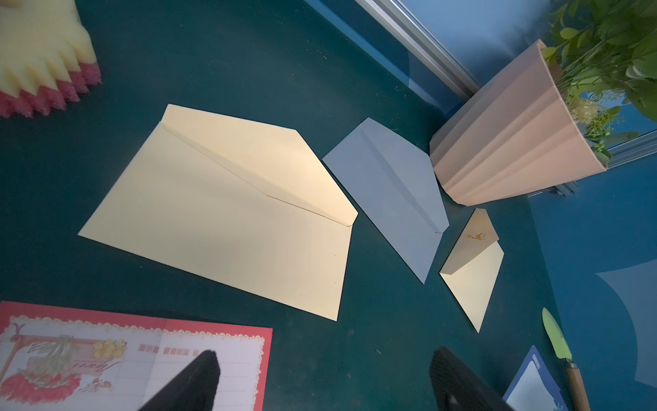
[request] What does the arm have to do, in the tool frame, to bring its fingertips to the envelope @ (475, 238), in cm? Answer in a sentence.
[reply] In the end effector's own frame, reaching the envelope @ (475, 238) takes a move of 25.9 centimetres right, 11.6 centimetres down and 27.4 centimetres forward.
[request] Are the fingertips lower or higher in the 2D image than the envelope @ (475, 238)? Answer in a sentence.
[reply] The fingertips are lower in the 2D image.
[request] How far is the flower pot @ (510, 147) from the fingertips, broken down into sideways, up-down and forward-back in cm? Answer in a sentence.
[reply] The flower pot is 25.4 centimetres right, 2.9 centimetres up and 25.9 centimetres forward.
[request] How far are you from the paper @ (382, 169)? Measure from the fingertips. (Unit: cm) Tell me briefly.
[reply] 29.0 centimetres in a straight line.
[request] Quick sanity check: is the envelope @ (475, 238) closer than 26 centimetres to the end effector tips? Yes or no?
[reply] No
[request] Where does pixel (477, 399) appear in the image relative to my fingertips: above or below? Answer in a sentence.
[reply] Pixel (477, 399) appears below the fingertips in the image.
